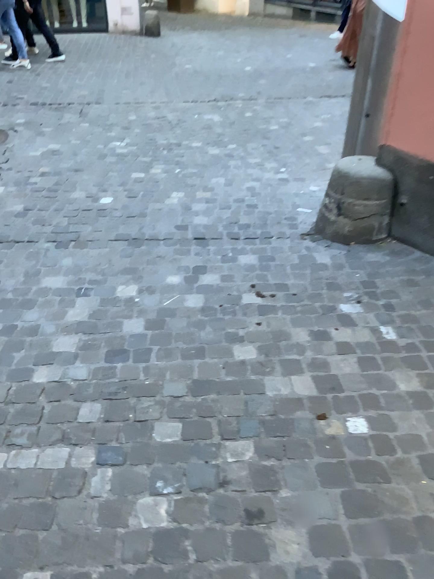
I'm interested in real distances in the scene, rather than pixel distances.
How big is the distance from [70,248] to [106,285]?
18.5 inches

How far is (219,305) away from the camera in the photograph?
2.22 meters

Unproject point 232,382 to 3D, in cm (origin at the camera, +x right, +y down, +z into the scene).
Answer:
(6, 36, 178)

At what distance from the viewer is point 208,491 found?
54.6 inches

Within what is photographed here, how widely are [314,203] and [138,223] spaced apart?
1181 millimetres

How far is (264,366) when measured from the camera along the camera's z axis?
73.0 inches

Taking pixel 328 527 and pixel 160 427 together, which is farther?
pixel 160 427

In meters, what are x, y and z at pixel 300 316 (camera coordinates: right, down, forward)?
(0.37, 0.15, 2.14)

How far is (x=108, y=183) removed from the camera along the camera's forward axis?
3.50 metres

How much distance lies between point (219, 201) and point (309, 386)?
178 centimetres

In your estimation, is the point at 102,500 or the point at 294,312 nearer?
the point at 102,500

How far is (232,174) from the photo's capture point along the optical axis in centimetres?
366

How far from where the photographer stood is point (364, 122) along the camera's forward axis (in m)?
2.94

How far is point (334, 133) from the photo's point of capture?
4492 mm

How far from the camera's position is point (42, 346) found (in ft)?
6.45

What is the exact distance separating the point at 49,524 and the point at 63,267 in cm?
147

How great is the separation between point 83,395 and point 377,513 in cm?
102

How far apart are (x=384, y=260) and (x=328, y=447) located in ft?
4.47

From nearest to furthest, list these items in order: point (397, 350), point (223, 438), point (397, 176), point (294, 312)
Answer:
point (223, 438) → point (397, 350) → point (294, 312) → point (397, 176)

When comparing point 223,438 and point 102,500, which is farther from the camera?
point 223,438

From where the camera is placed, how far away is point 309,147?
4.19 meters

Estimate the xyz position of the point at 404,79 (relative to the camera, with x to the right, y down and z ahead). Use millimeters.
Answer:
(963, -1042, 2467)

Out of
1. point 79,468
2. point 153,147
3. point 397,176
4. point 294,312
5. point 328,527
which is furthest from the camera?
point 153,147
